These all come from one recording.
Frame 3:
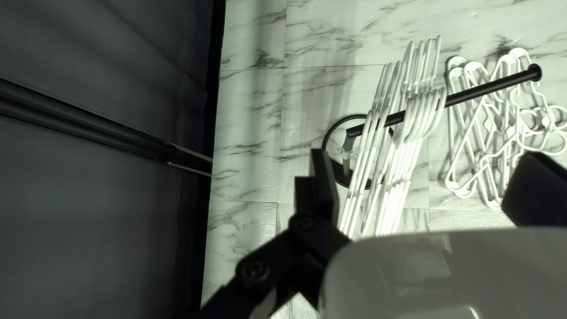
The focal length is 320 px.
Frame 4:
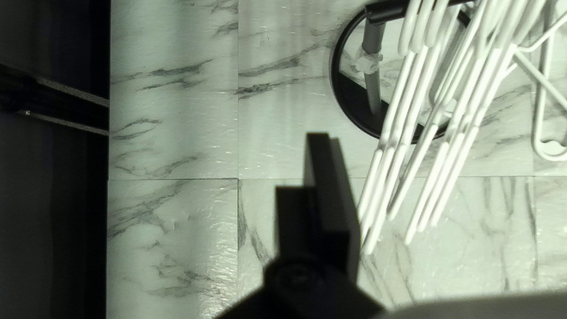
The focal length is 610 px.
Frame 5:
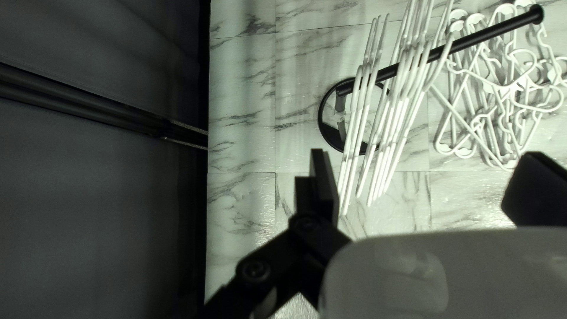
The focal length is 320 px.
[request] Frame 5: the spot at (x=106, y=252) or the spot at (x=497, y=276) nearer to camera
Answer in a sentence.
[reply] Out of the spot at (x=106, y=252) and the spot at (x=497, y=276), closest to the camera is the spot at (x=497, y=276).
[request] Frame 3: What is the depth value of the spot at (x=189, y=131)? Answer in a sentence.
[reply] Along the camera's viewing axis, the spot at (x=189, y=131) is 85.3 cm out.
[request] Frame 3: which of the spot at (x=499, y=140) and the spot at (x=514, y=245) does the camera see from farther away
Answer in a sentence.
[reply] Of the spot at (x=499, y=140) and the spot at (x=514, y=245), the one with the larger depth is the spot at (x=499, y=140).
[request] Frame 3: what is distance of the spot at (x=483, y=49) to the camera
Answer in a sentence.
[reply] The photo places the spot at (x=483, y=49) at a depth of 66.5 cm.
